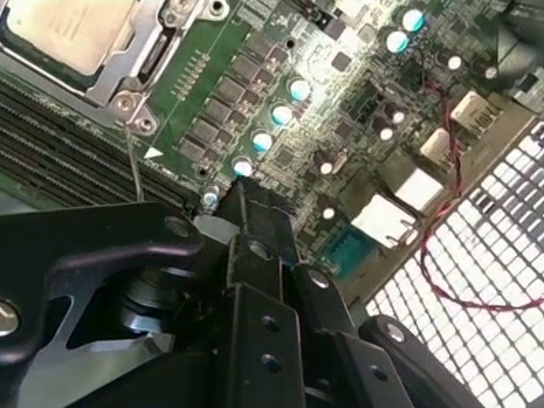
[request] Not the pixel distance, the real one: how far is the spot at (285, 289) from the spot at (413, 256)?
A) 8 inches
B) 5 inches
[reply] B)
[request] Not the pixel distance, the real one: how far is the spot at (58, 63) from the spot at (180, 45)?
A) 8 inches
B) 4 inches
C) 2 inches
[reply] C)
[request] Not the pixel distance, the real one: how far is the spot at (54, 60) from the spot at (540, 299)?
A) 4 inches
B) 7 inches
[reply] B)
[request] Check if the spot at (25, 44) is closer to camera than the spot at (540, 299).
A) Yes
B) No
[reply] B)
